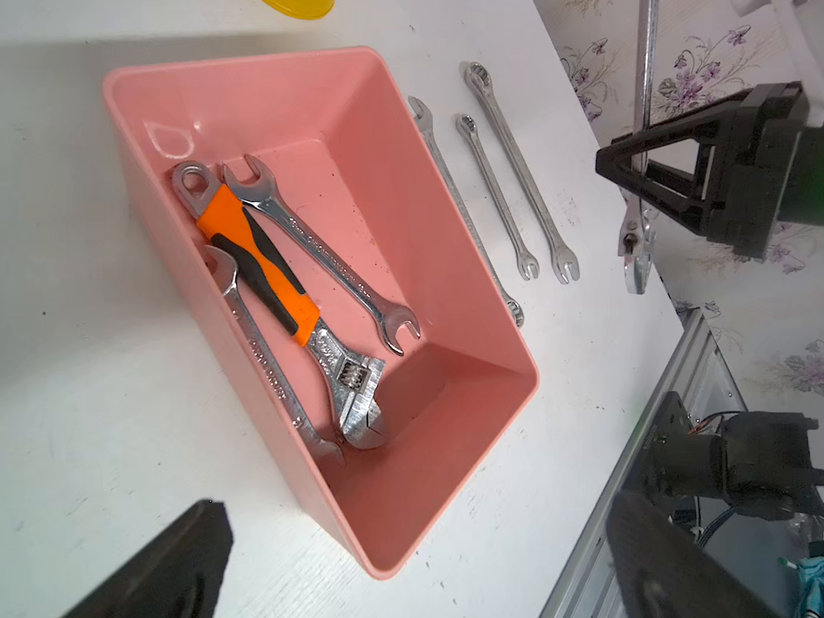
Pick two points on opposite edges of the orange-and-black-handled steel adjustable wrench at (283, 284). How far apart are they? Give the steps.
True size ≈ 19.5 cm
Edge pixels: (199, 162), (383, 428)
Size in pixels = √((383 - 199)² + (428 - 162)²) = 323 px
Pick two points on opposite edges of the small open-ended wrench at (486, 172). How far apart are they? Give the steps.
True size ≈ 18.1 cm
Edge pixels: (460, 114), (533, 278)
Size in pixels = √((533 - 460)² + (278 - 114)²) = 180 px
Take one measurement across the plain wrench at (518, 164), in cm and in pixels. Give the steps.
True size ≈ 26.3 cm
Edge pixels: (471, 63), (572, 280)
Size in pixels = √((572 - 471)² + (280 - 63)²) = 239 px
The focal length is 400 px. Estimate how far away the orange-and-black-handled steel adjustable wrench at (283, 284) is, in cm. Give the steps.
Depth = focal length × true size / size in pixels = 400 × 19.5 / 323 = 24.1 cm
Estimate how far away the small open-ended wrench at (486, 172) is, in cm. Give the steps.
Depth = focal length × true size / size in pixels = 400 × 18.1 / 180 = 40.2 cm
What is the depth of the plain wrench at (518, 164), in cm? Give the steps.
Depth = focal length × true size / size in pixels = 400 × 26.3 / 239 = 44.0 cm
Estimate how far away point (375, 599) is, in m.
0.256
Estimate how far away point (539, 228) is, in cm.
46.4
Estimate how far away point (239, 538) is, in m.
0.219
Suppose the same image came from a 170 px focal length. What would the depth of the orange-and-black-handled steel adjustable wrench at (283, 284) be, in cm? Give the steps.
Depth = focal length × true size / size in pixels = 170 × 19.5 / 323 = 10.3 cm
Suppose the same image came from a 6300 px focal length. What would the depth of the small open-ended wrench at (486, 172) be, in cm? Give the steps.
Depth = focal length × true size / size in pixels = 6300 × 18.1 / 180 = 633.5 cm
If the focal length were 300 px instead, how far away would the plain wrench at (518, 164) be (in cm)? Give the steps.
Depth = focal length × true size / size in pixels = 300 × 26.3 / 239 = 33.0 cm
